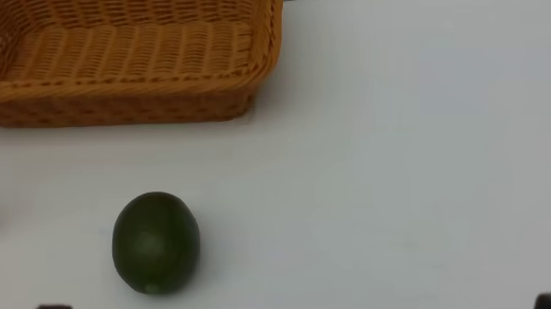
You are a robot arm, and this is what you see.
the green avocado breadth = 5.6 cm
distance from camera to the green avocado = 40.9 cm
